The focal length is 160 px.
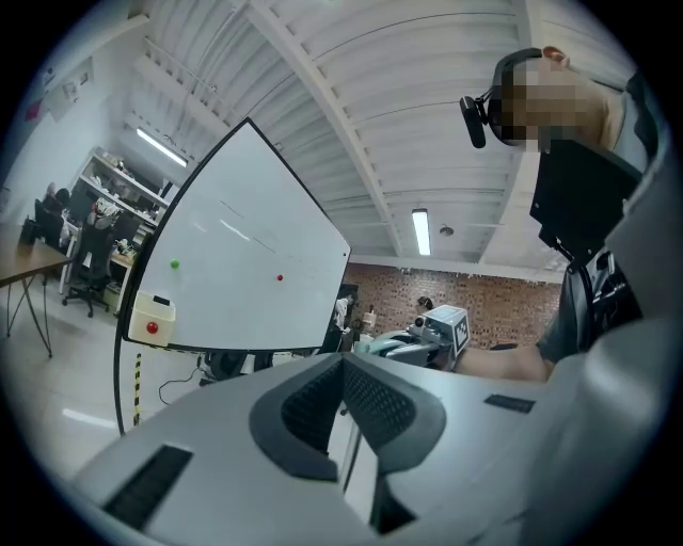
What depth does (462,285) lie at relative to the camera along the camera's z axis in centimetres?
338.6

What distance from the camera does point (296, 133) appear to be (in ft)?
6.296

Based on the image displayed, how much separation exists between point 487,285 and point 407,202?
2.829 m

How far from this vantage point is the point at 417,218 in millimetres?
2291

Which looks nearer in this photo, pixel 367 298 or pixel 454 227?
pixel 454 227

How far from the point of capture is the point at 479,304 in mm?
3045

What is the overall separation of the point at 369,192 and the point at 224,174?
2.313 m

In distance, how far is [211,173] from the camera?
0.483m

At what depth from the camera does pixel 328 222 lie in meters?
1.287

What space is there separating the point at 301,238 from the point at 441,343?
38.33 inches

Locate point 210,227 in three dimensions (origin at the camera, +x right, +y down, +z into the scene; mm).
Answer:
(-535, -169, 533)

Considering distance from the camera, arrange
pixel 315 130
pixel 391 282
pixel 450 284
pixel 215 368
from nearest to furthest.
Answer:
1. pixel 215 368
2. pixel 315 130
3. pixel 450 284
4. pixel 391 282

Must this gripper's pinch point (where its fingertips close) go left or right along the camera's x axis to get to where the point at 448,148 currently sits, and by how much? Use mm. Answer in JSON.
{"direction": "right", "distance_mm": 1337}

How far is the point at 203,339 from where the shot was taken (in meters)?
0.530

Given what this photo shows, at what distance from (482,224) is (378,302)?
2.978 metres

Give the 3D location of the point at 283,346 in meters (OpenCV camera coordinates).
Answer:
(-0.403, 0.518, 0.986)

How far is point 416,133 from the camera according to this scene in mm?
1531

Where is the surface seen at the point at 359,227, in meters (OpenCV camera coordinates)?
(0.411, -1.085, 4.093)

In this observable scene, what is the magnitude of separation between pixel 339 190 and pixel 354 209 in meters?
0.609

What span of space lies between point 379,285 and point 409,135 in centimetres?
348.1

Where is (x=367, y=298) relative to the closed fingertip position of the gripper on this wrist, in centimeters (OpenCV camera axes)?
(66.1, 73.9, 423.7)

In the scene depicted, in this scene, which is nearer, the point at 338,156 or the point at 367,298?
the point at 338,156

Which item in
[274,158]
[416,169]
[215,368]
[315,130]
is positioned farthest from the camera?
[416,169]

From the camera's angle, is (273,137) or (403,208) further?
(403,208)

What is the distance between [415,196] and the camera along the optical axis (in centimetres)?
256.0

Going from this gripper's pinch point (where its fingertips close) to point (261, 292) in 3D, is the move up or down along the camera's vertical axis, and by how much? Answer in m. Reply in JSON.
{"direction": "down", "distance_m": 0.073}

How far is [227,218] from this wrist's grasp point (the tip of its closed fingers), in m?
0.750
